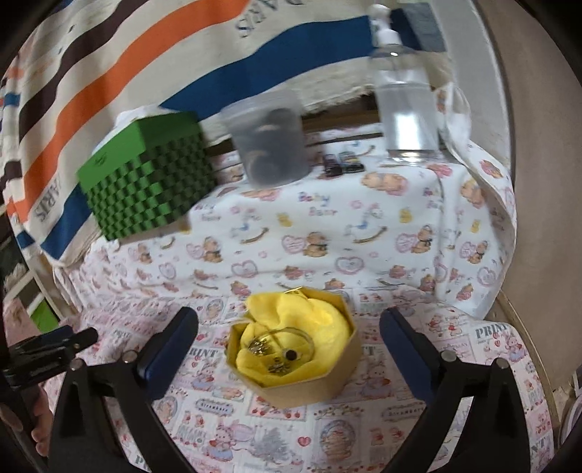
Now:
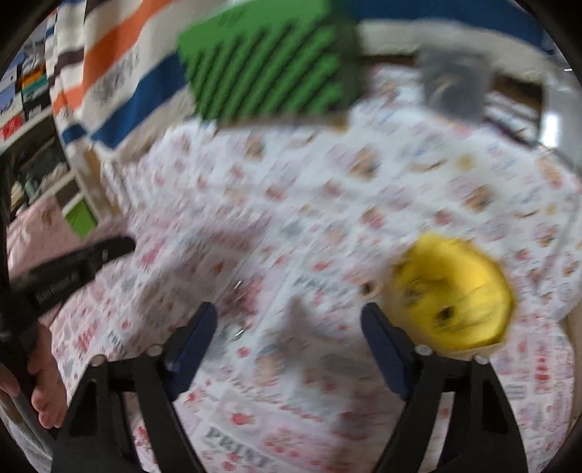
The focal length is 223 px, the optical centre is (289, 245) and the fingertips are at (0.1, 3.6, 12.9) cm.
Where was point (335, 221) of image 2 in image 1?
[215, 298]
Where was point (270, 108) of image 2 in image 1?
[138, 227]
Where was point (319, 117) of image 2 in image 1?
[169, 225]
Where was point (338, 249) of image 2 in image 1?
[214, 320]
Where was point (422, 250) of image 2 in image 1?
[257, 309]
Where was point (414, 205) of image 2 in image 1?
[262, 271]
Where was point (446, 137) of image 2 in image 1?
[260, 206]
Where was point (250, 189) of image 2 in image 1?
[154, 286]
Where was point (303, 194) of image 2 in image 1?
[186, 283]
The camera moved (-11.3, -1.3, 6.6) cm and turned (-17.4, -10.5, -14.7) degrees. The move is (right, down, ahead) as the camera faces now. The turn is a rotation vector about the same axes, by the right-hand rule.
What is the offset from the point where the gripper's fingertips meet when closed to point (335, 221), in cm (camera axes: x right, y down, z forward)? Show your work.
Same point in image 1: (215, 298)
Lens distortion: too large to triangulate
Depth: about 27.3 cm
Right of the camera = (x - centre x) * depth / focal length = (335 - 289) * 27.3 / 223 = 5.6 cm
Down from the camera = (y - centre y) * depth / focal length = (221 - 245) * 27.3 / 223 = -2.9 cm
Offset = (right, down, depth) - fingertips = (5.6, -2.9, 27.3) - (0.1, 3.6, 12.9) = (5.5, -6.5, 14.4) cm
Would the fingertips close on that exact spot? no
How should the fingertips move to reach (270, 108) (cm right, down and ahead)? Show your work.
Same point in image 1: (138, 227)
Lens distortion: too large to triangulate
Depth: about 18.5 cm
Right of the camera: about -1.9 cm
Down from the camera: about -13.2 cm
Offset = (right, down, depth) - fingertips = (-1.9, -13.2, 18.5) - (0.1, 3.6, 12.9) = (-2.0, -16.8, 5.6) cm
Would the fingertips close on that exact spot? no
